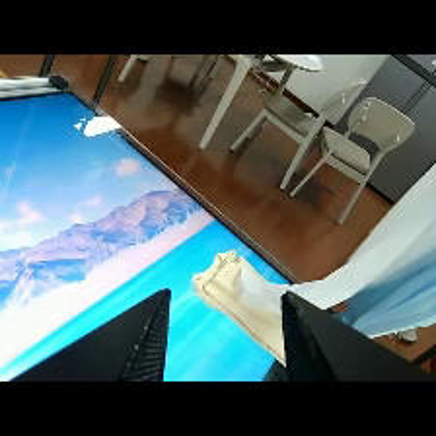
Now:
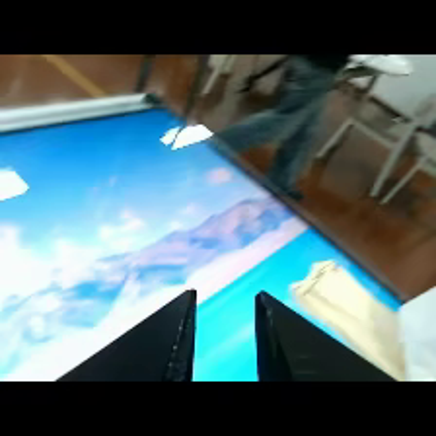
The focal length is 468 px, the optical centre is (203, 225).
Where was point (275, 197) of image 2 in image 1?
[184, 189]
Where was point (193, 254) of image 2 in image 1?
[95, 247]
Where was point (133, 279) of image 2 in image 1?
[26, 277]
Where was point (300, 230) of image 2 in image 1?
[206, 222]
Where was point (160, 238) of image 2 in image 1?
[60, 231]
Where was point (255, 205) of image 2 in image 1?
[164, 196]
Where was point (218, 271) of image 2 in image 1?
[121, 265]
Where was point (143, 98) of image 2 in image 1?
[47, 81]
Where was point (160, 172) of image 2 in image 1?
[63, 161]
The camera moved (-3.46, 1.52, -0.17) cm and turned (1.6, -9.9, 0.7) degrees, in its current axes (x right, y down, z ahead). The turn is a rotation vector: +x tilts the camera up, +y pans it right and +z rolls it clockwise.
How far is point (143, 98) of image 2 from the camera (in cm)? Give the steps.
Match in image 1: (47, 81)
Lens distortion: small
With the camera's turn undone = (47, 81) rotated by (-1.6, 9.9, -0.7) degrees = (132, 102)
Parallax in x = 132 - 143 = -11 px
Pixels from centre = 132 - 203 = -71 px
Depth = (focal length · move right - pixels from centre · move ahead) / parallax = (468 · (-3.46) - (-71) · (-0.17)) / (-11) = (-1619.28 - 12.07) / (-11) = -1631.35 / (-11) = 148.3 cm
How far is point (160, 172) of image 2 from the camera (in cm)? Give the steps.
Match in image 1: (63, 161)
Lens distortion: small
With the camera's turn undone = (63, 161) rotated by (-1.6, 9.9, -0.7) degrees = (147, 177)
Parallax in x = 147 - 160 = -13 px
Pixels from centre = 147 - 203 = -56 px
Depth = (focal length · move right - pixels from centre · move ahead) / parallax = (468 · (-3.46) - (-56) · (-0.17)) / (-13) = (-1619.28 - 9.52) / (-13) = -1628.8 / (-13) = 125.3 cm
